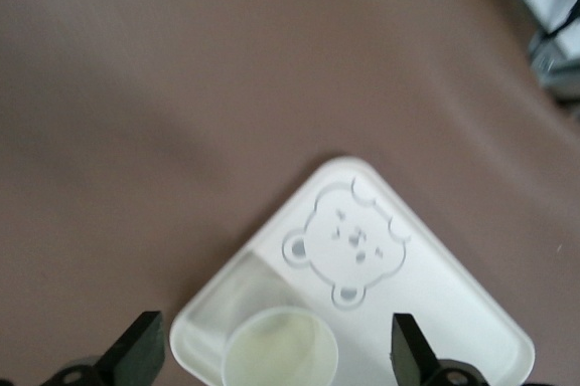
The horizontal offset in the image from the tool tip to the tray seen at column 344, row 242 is 46mm right.
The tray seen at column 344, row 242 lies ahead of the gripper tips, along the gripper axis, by 169mm.
